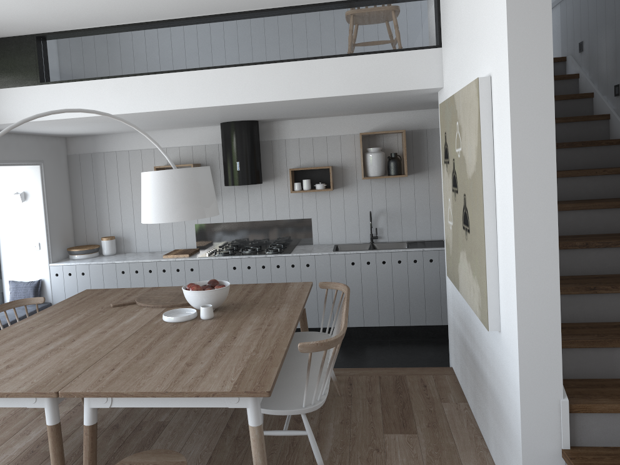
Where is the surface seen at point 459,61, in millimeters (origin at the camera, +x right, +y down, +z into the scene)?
(906, -1040, 3357)

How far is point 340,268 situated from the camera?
5625mm

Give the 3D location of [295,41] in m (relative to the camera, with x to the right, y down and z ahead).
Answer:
(-0.11, -1.46, 4.15)

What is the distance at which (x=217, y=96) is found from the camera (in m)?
4.19

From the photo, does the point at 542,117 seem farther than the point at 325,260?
No

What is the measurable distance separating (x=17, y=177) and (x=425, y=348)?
15.1 ft

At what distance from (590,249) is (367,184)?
10.1 ft

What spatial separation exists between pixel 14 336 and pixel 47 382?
3.10 ft

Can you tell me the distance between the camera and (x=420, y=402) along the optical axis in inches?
152

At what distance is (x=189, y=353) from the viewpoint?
2.80 meters

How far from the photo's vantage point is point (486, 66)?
8.80 feet

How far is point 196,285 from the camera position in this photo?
3.52m

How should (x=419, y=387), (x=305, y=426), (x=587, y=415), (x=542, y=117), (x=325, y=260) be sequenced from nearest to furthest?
(x=542, y=117) → (x=587, y=415) → (x=305, y=426) → (x=419, y=387) → (x=325, y=260)

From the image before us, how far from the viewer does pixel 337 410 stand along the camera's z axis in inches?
149

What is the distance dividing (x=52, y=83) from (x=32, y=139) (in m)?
1.62

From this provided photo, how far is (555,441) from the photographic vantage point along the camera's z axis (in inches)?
98.0

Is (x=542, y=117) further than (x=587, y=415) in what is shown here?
No

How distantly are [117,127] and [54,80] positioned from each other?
1084mm

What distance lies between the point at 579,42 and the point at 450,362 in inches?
111

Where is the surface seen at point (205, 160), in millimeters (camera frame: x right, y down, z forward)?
(-1191, -812, 6182)

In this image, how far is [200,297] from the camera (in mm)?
3460

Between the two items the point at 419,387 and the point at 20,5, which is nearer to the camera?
the point at 20,5

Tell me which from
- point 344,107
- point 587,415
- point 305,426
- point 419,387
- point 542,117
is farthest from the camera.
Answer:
point 344,107
